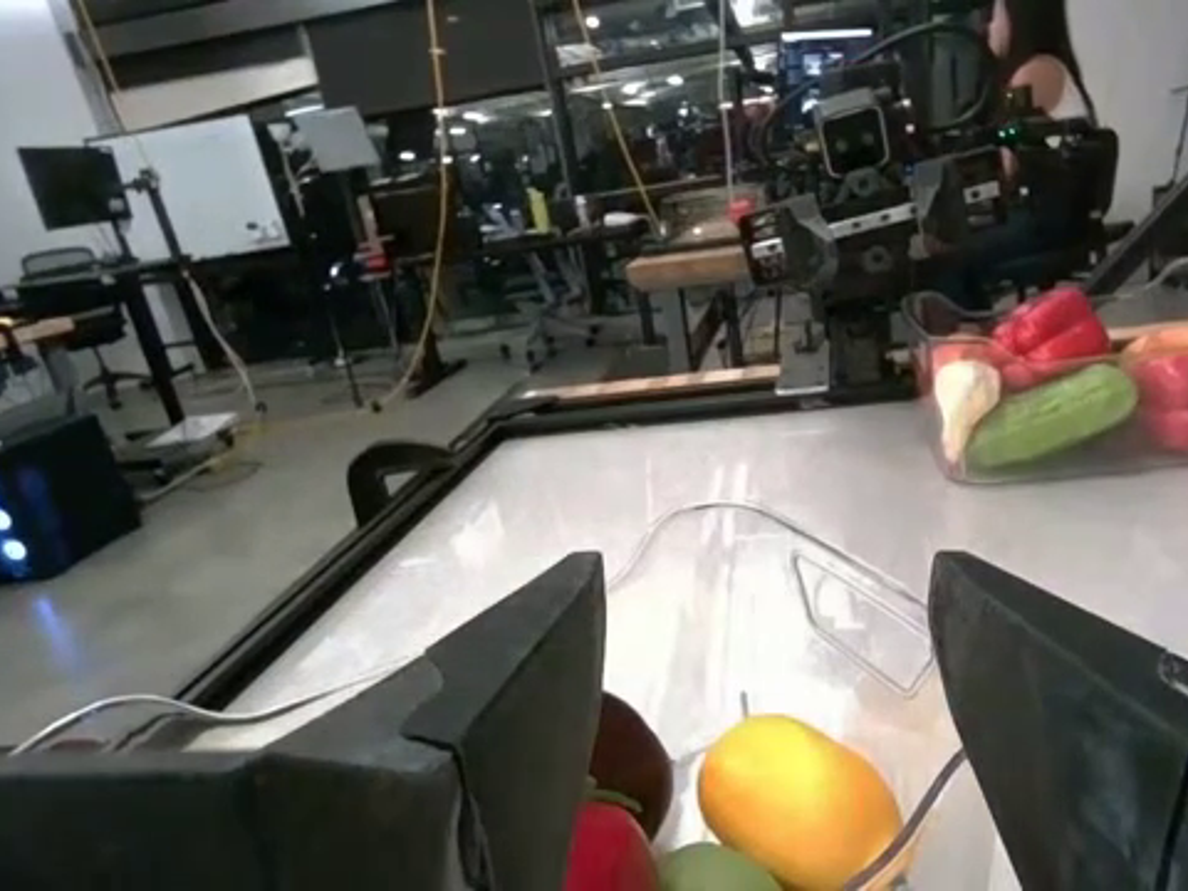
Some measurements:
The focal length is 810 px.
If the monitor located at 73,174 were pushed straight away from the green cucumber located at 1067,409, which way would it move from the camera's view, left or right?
left
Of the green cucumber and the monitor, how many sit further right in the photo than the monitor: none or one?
one
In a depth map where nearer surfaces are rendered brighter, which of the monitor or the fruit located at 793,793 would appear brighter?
the fruit
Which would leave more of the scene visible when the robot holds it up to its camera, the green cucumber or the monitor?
the green cucumber
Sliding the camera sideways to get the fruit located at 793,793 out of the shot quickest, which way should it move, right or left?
left
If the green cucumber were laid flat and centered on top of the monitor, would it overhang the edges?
no
